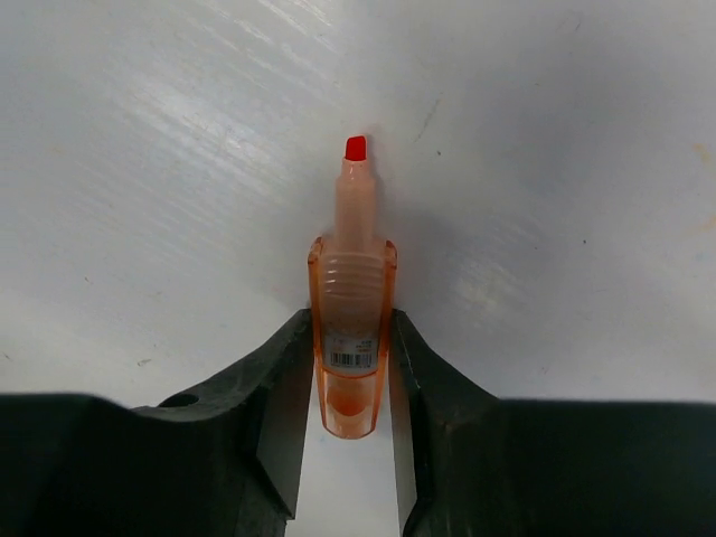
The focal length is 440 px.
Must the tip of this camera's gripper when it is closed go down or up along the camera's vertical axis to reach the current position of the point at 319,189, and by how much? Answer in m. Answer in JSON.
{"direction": "up", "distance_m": 0.041}

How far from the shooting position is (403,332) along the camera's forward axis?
120mm

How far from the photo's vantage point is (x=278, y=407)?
0.085 meters

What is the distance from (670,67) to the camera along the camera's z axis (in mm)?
102

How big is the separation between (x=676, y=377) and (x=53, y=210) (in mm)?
213

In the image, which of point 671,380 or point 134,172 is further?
point 671,380

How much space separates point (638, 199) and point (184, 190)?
129 mm

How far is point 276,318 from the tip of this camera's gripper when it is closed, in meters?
0.025

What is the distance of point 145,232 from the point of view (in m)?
0.138

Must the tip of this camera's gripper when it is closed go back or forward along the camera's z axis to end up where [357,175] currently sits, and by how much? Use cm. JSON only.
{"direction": "back", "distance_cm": 3.0}

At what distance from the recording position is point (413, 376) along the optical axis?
0.294 ft

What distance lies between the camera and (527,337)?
5.76 inches

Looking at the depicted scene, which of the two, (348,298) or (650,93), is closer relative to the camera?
(650,93)

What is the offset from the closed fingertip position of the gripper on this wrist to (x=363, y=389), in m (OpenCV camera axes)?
(0.004, 0.024, 0.003)

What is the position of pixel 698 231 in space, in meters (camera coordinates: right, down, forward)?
(0.093, -0.010, 0.122)

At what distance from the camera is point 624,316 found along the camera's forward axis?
139mm

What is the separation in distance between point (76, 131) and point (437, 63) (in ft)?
0.333

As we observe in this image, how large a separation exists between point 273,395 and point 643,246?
111 mm

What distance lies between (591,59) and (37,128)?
0.488 ft

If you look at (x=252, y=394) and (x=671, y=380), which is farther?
(x=671, y=380)

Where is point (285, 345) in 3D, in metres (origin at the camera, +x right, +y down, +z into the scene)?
(-0.020, 0.020, 0.108)

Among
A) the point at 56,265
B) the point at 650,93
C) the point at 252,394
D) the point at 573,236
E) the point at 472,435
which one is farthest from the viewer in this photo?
the point at 56,265

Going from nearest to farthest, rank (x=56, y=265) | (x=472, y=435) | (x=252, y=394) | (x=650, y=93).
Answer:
(x=472, y=435), (x=252, y=394), (x=650, y=93), (x=56, y=265)

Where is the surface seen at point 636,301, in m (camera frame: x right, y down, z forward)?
(0.084, 0.011, 0.136)

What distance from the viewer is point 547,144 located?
114 mm

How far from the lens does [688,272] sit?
0.129 metres
